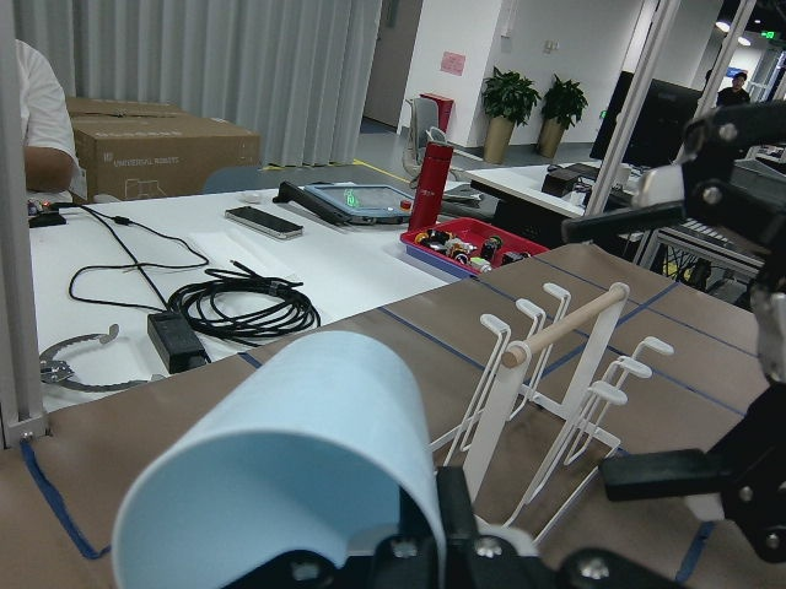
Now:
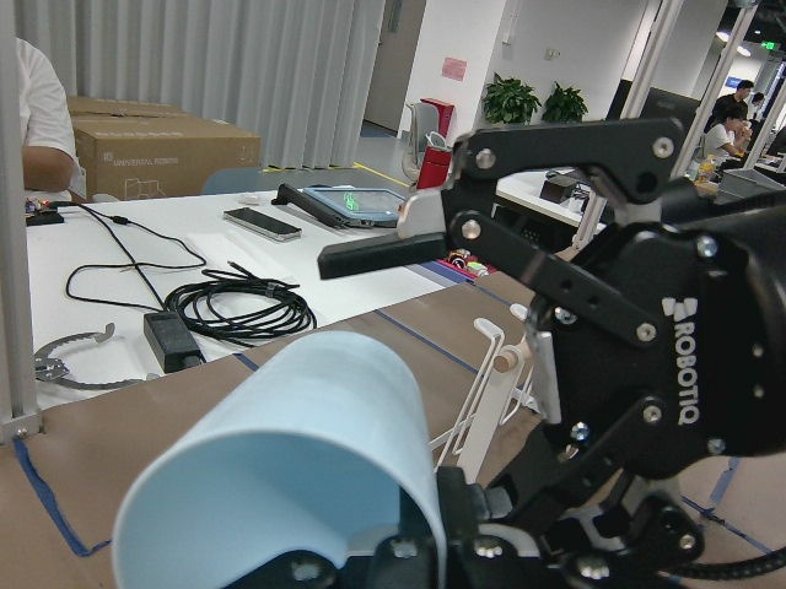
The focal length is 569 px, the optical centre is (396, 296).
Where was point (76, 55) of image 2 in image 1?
[74, 56]
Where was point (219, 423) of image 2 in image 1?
moved
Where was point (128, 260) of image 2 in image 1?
[130, 261]
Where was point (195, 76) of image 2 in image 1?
[194, 75]
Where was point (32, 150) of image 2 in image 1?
[32, 150]
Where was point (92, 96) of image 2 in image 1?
[91, 96]
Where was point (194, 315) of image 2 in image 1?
[198, 315]
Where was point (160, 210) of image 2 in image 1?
[161, 210]
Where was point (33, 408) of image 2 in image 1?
[39, 410]
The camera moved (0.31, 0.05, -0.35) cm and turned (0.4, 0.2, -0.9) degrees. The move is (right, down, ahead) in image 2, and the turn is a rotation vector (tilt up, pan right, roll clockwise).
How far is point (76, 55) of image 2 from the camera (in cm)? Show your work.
Match in image 1: (74, 56)
Lens distortion: small
Without the rotation = (74, 56) rotated by (-0.4, -0.2, 0.9) degrees = (76, 55)
Disparity in x = 76 − 76 = 0 px, too small to triangulate
Estimated depth ≈ 302.8 cm
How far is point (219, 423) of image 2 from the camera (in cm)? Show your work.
Match in image 1: it moved, so can't triangulate
Estimated depth ≈ 12.1 cm
